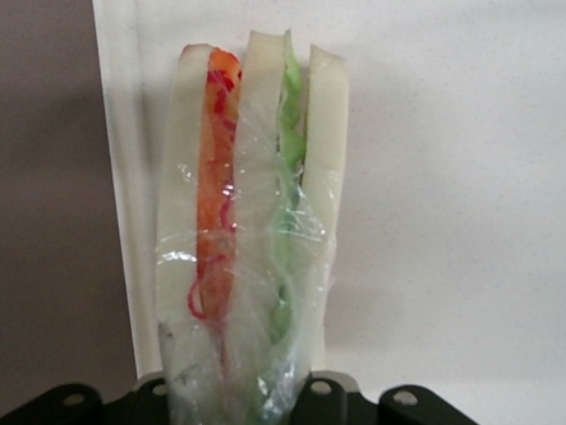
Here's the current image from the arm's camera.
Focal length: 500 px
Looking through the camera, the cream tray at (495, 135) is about 17.8cm away.
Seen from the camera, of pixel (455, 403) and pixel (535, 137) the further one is pixel (455, 403).
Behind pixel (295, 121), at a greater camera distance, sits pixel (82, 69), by 3.5cm.
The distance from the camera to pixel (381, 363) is 21.7cm.
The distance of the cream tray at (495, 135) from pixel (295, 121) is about 7.9cm.
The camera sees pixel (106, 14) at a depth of 17.2cm.
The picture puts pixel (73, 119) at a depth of 19.4cm.
